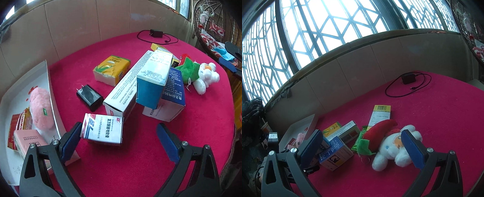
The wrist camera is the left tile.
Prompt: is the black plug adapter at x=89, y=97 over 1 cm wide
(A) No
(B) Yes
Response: B

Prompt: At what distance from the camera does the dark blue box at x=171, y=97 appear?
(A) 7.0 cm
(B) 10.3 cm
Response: B

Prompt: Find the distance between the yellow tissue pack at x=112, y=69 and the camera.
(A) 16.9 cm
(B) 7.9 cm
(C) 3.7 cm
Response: A

